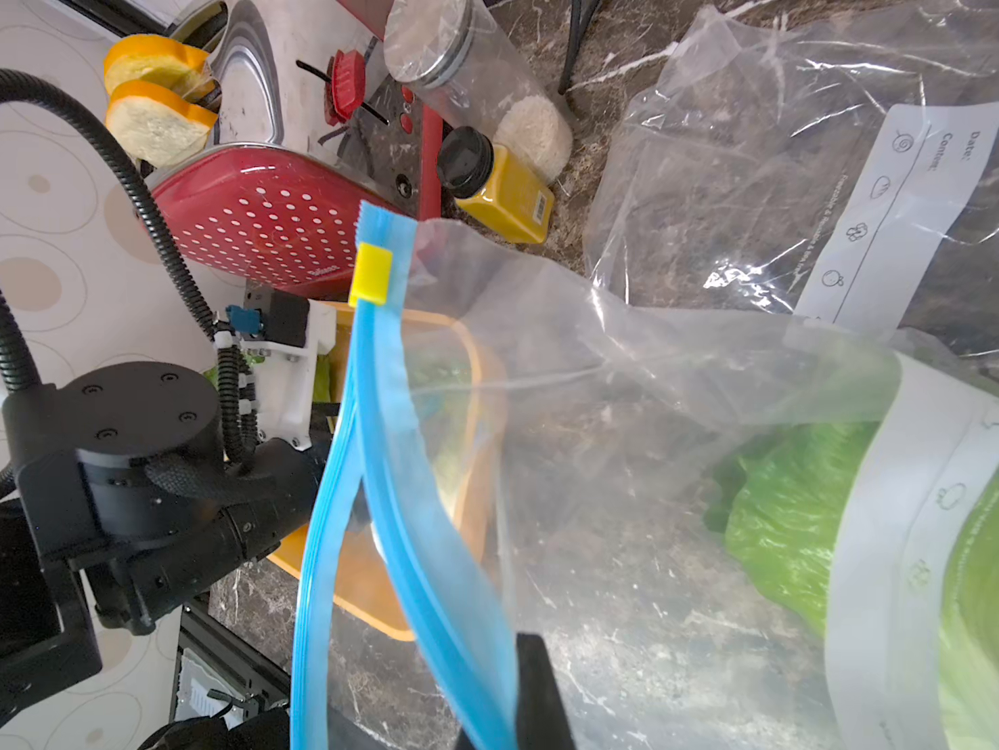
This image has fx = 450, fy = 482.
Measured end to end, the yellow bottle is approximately 104 mm.
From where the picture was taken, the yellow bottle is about 326 mm away.
